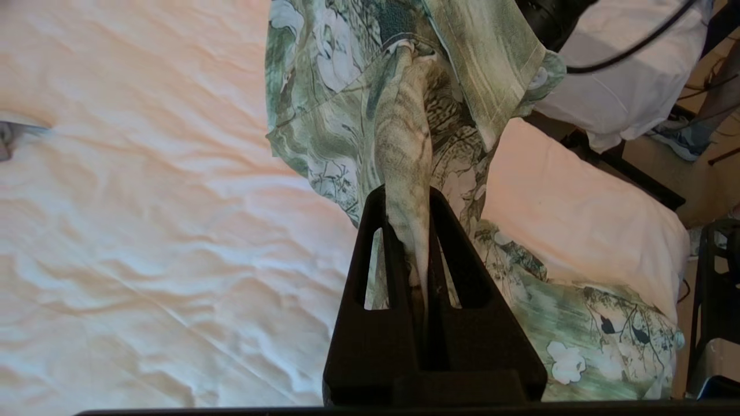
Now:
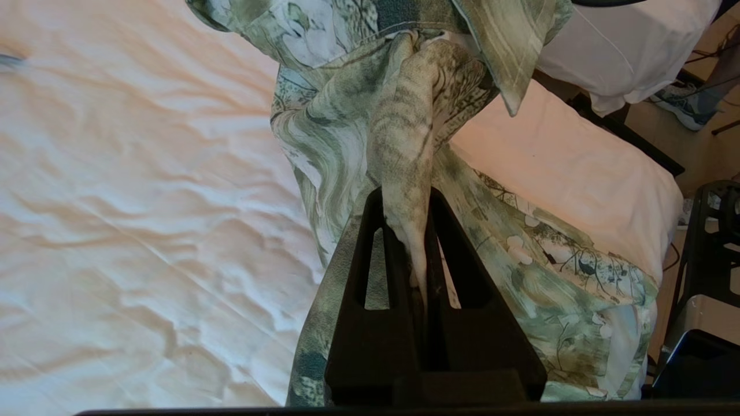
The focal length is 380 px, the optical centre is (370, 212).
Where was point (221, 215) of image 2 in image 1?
[238, 275]
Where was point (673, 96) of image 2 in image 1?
[667, 129]
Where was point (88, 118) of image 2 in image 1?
[109, 183]
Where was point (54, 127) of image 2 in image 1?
[77, 192]
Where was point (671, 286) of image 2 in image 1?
[687, 327]
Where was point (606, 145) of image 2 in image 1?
[609, 188]
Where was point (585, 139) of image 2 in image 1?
[589, 184]
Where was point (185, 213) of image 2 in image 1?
[203, 274]
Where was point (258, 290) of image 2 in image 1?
[275, 350]
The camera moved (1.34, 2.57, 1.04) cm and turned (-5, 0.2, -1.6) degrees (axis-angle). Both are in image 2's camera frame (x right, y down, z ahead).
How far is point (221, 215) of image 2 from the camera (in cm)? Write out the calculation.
Match in image 1: (238, 275)
Lens distortion: small
With the camera's turn undone = (238, 275) rotated by (5, -0.2, 1.6) degrees = (237, 238)
Disparity in y = 238 - 215 = 23 px
Pixels from centre = 238 - 212 = 26 px
Depth = (focal length * move down - pixels from centre * move ahead) / disparity = (380 * 2.57 - 26 * 1.04) / 23 = (976.6 - 27.04) / 23 = 949.56 / 23 = 41.3 cm
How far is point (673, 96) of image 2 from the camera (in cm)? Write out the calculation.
Match in image 1: (667, 129)
Lens distortion: small
With the camera's turn undone = (667, 129) rotated by (5, -0.2, 1.6) degrees = (674, 102)
Disparity in y = 102 - 96 = 6 px, too small to triangulate
Depth by eye: about 152.6 cm
